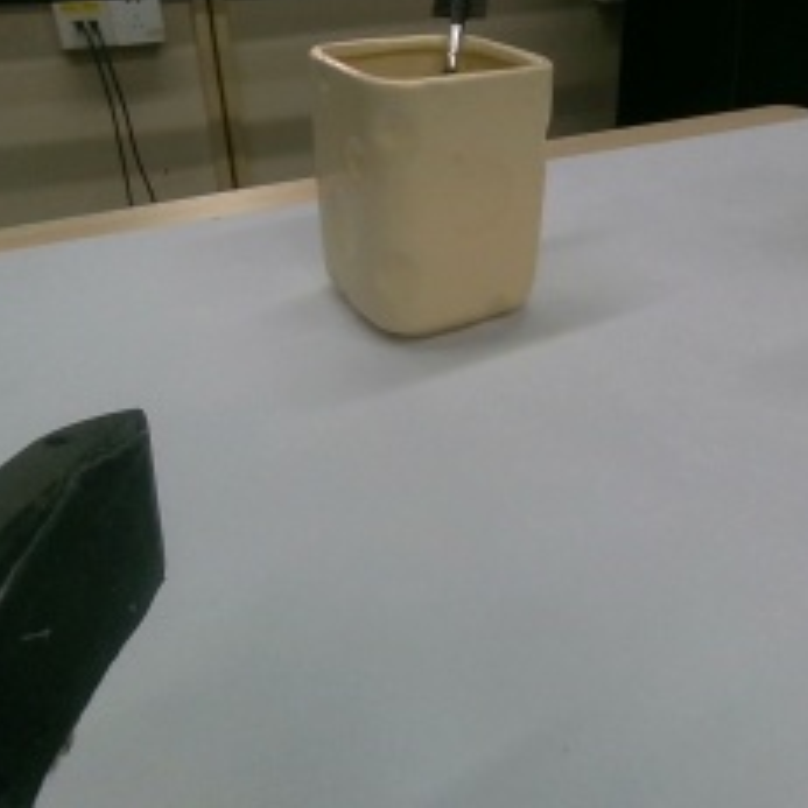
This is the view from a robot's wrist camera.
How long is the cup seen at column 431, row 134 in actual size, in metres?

0.135m.

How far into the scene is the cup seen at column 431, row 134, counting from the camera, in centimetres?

It's about 27.7cm away.

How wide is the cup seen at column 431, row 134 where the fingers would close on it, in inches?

Close to 3.8in.

